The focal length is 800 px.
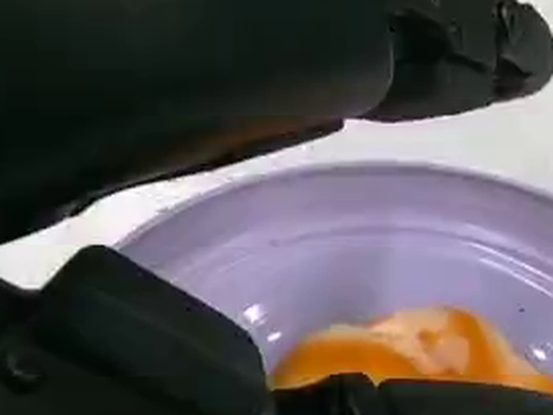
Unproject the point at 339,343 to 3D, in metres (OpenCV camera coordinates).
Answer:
(0.015, 0.033, 0.191)

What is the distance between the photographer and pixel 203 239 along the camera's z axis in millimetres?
269

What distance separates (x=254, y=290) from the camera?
0.866ft

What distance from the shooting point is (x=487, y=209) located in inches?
10.91

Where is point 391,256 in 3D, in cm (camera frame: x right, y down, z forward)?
(4.0, 1.7, 27.6)

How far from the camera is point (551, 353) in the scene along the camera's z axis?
0.795 feet

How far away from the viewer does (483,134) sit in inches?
14.05

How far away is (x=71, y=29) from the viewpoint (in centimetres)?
6.6

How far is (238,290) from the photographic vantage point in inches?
10.37

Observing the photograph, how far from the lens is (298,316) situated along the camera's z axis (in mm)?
257

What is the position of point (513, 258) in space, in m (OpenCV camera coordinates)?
(0.082, 0.017, 0.269)

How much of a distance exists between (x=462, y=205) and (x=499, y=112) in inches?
4.25

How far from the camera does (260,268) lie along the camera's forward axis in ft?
0.884
